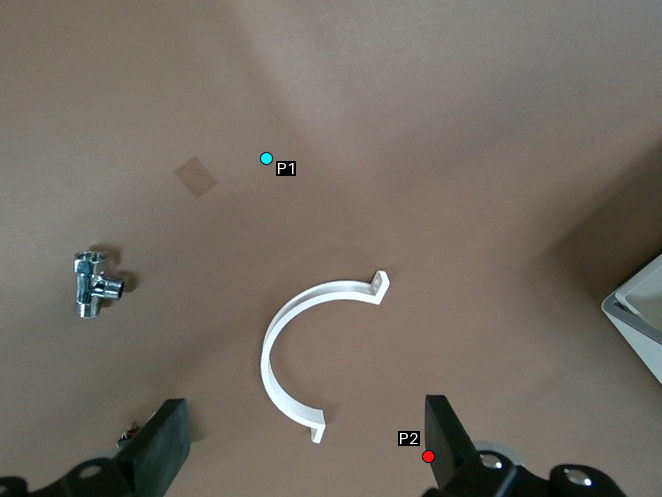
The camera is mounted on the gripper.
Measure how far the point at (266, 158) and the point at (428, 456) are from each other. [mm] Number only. 271
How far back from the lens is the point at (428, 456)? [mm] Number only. 144
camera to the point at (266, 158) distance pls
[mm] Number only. 346
